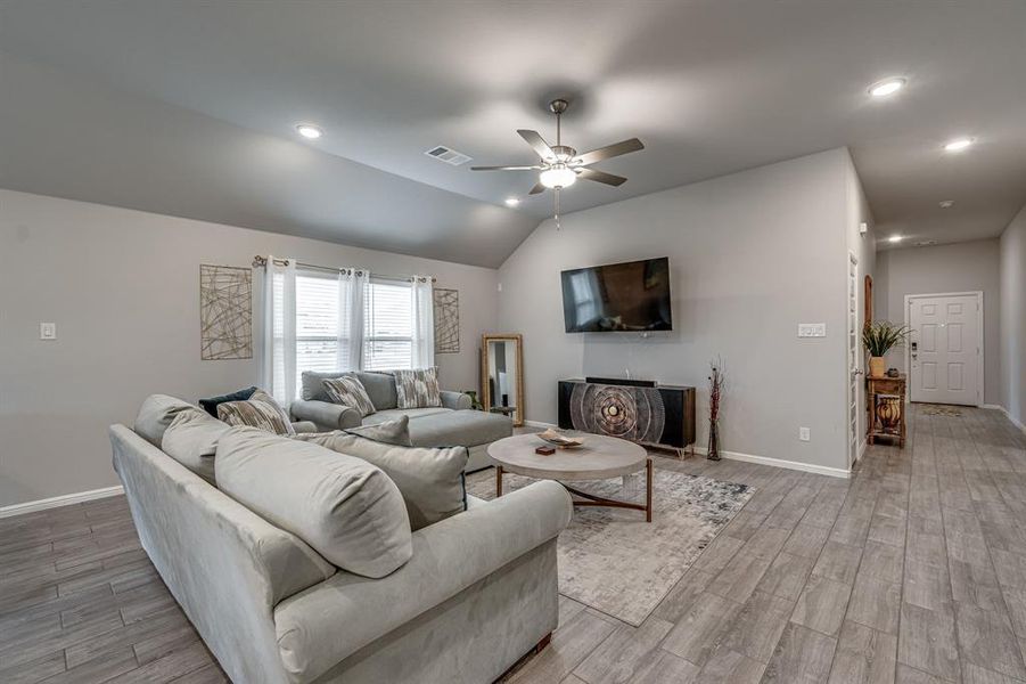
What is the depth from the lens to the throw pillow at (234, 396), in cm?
307.2
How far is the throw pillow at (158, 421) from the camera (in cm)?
227.9
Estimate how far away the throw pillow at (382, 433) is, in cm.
176.0
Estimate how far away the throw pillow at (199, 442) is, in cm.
183.2
